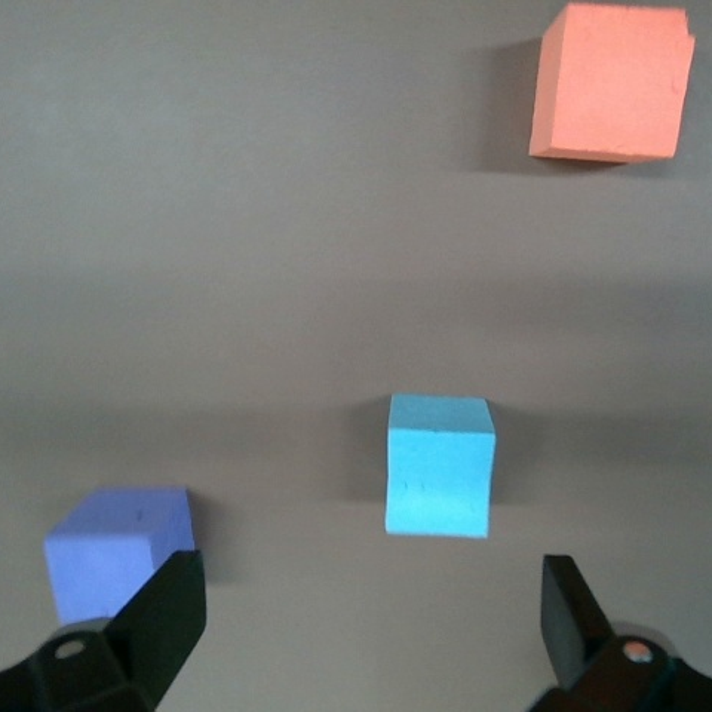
the blue block at (439, 448) width across - 5.6 cm
true length of the blue block at (439, 448) - 8.2 cm
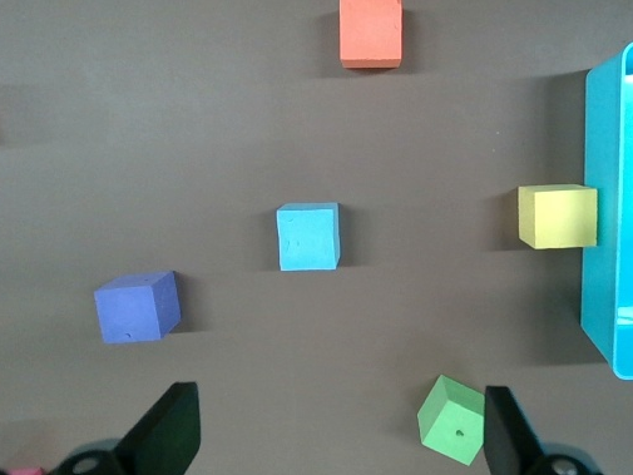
the cube at (557, 212) width across - 7.6 cm
